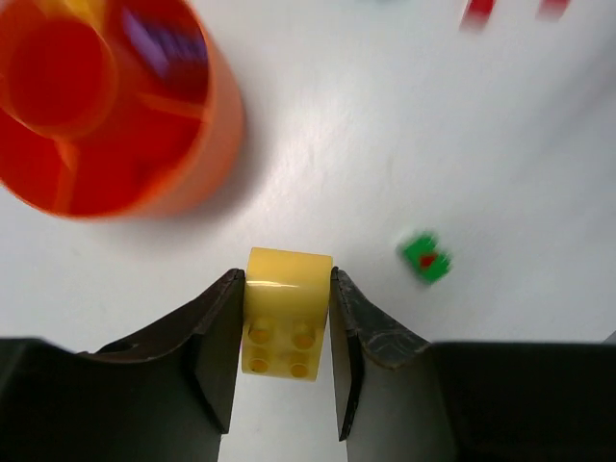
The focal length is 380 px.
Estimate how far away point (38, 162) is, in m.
0.251
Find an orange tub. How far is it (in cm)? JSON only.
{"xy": [122, 115], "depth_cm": 20.0}
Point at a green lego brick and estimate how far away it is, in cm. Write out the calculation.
Pixel: (430, 262)
Edges: (414, 239), (440, 277)
Span in the image = √((440 − 414)² + (277 − 239)²) = 46 px
Real span ≈ 3.2 cm
Depth = focal length × real span ÷ span in the image = 380 × 3.2 ÷ 46 = 26.4 cm
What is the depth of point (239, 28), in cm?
29.7
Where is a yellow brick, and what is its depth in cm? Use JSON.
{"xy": [287, 283], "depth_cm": 13.6}
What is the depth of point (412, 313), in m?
0.293
